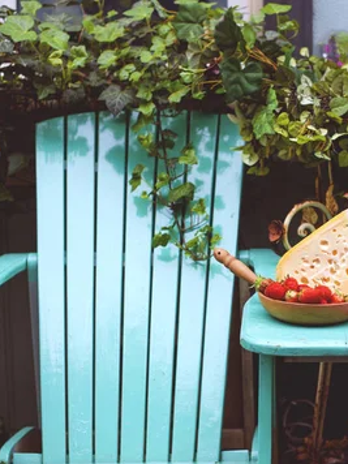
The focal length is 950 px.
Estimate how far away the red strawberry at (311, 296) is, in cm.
173.4
